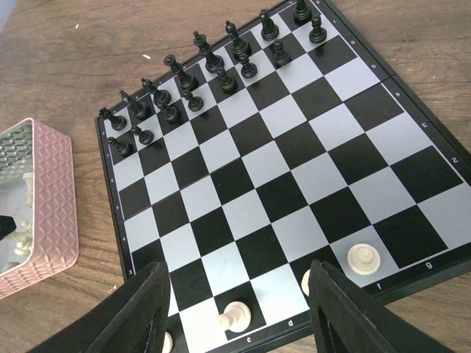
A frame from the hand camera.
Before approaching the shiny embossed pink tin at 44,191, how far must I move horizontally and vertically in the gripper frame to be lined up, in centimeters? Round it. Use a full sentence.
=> In the gripper's own frame, pointing the fingers straight at the shiny embossed pink tin at 44,191 calls for a shift of 20 centimeters to the left and 6 centimeters down.
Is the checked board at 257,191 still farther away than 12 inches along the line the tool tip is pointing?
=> no
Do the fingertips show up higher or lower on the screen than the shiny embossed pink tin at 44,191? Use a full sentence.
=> In the picture, the fingertips appear lower than the shiny embossed pink tin at 44,191.
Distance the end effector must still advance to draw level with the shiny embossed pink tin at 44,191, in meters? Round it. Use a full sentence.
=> Along the tool axis, the shiny embossed pink tin at 44,191 sits beyond the tool tip by 0.18 meters.
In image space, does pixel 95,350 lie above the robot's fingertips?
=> No.
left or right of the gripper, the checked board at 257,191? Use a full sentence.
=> With respect to the fingers, the checked board at 257,191 is located on the right.
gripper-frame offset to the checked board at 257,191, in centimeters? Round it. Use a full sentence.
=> In the end effector's own frame, reaching the checked board at 257,191 takes a move of 2 centimeters to the right, 4 centimeters down and 13 centimeters forward.
